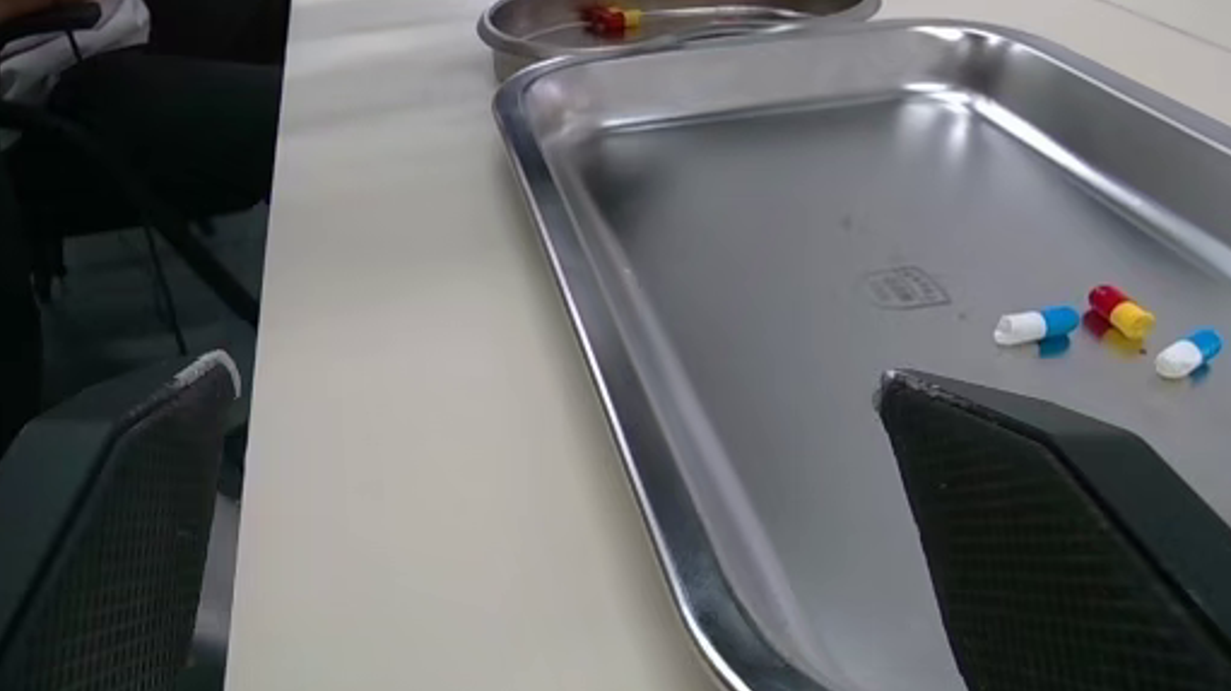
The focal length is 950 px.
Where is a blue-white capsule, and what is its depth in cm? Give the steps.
Position in the image: (1051, 321)
Opposite edges: (995, 332), (1078, 318)
Apparent span = sqrt((1078 - 995)^2 + (332 - 318)^2) = 84 px
Actual span: about 2.1 cm
Depth = focal length * actual span / apparent span = 950 * 2.1 / 84 = 23.8 cm
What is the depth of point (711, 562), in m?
0.160
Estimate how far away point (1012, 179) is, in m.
0.310
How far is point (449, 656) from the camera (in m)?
0.177
